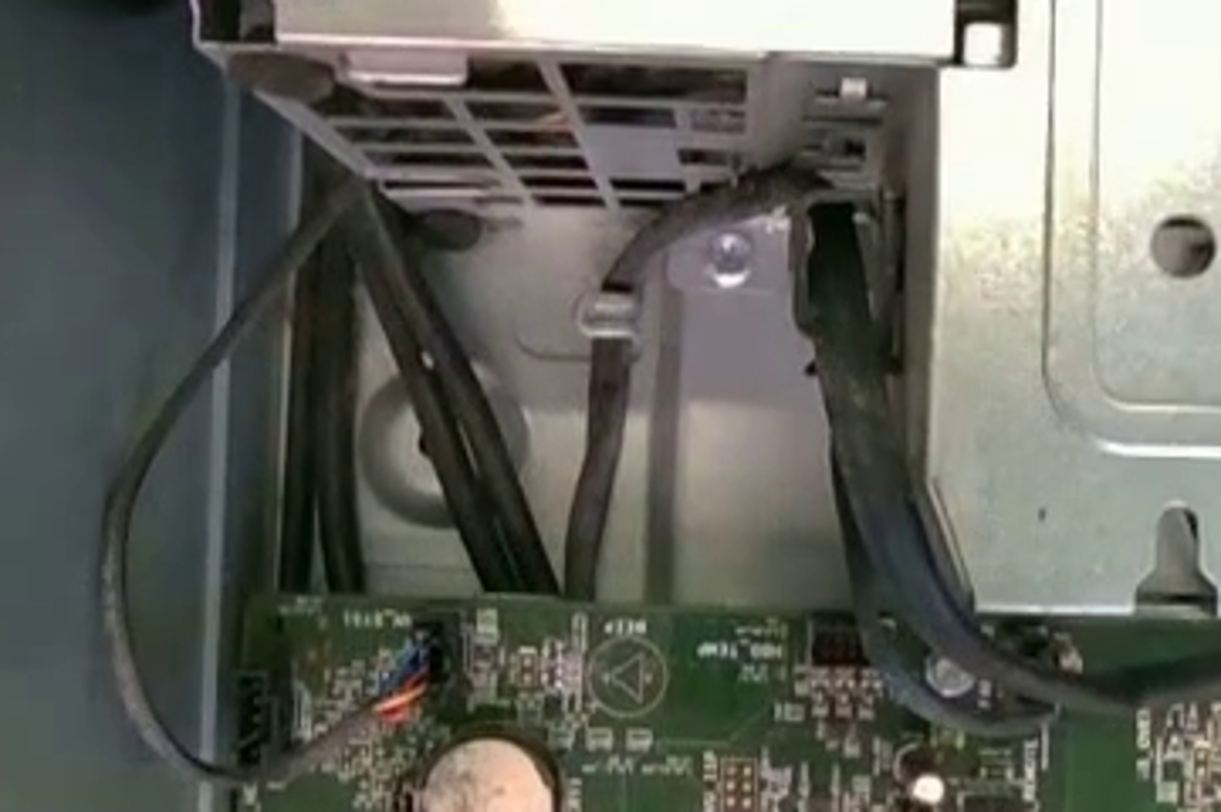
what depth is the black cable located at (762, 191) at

0.179 m

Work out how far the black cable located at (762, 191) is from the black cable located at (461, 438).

0.071 m

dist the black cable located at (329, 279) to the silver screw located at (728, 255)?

0.066 m

